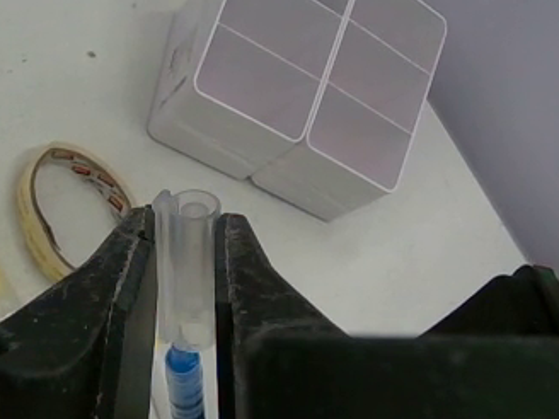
From the look of it, point (x=63, y=43) is 47.8 centimeters from the camera.
The z-distance from the camera to point (x=171, y=292) is 14.8 centimeters.
The distance from the camera to point (x=464, y=72) is 78.2 centimeters.
In this image, the depth of point (x=45, y=217) is roughly 41.5 centimeters.
The camera sees point (x=135, y=128) at a depth of 49.0 centimeters.
From the viewpoint of this photo, point (x=404, y=132) is 54.1 centimeters away.
